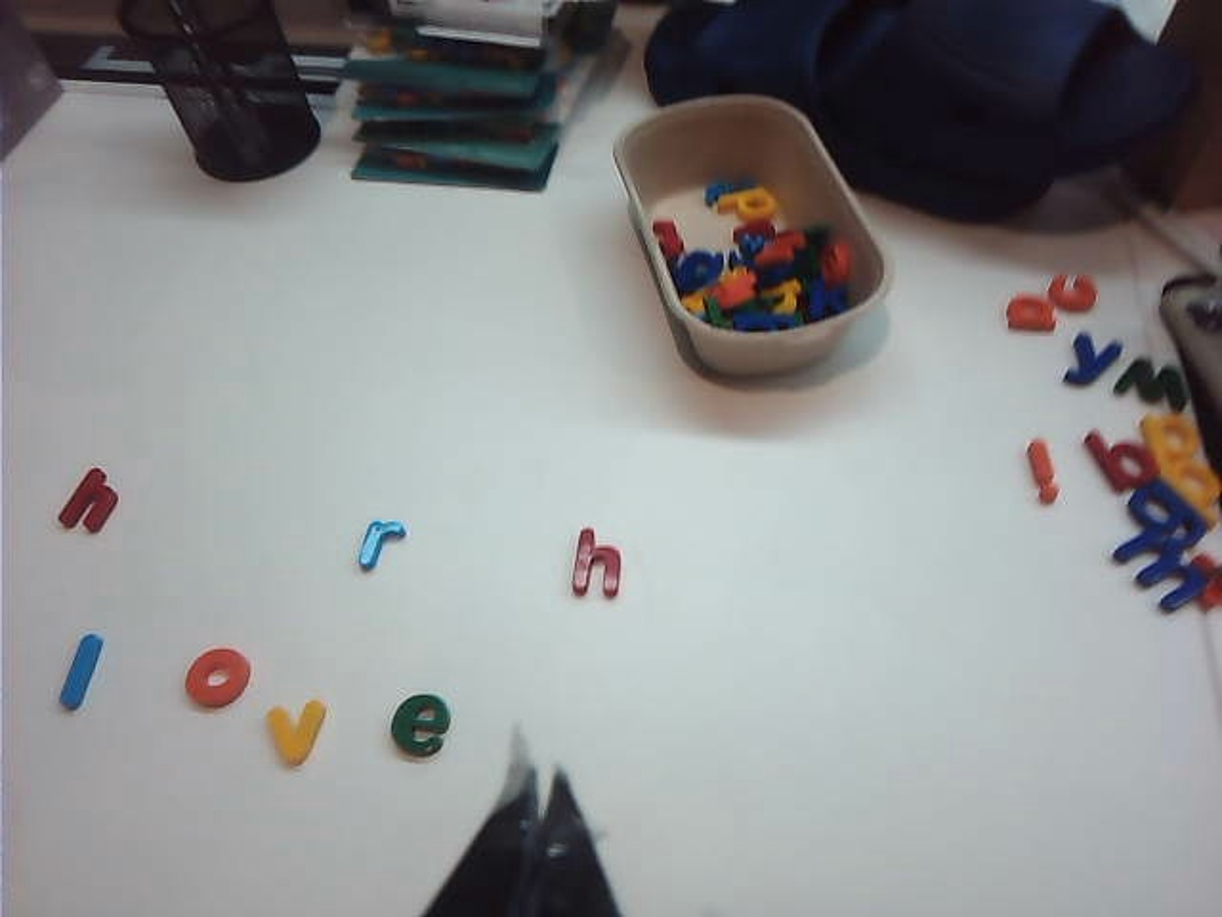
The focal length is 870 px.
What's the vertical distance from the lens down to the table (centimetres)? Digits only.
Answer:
35
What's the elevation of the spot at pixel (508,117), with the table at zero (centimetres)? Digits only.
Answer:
3
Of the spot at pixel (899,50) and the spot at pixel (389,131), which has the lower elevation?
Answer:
spot at pixel (389,131)
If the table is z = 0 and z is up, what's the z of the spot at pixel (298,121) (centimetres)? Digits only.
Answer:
2
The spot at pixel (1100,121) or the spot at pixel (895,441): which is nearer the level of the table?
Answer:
spot at pixel (895,441)
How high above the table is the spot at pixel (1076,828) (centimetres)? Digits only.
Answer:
0
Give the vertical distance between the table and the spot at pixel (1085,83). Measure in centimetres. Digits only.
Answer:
8
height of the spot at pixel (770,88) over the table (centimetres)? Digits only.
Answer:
5
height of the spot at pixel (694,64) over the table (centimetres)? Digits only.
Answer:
4
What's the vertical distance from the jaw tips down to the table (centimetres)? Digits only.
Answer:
25
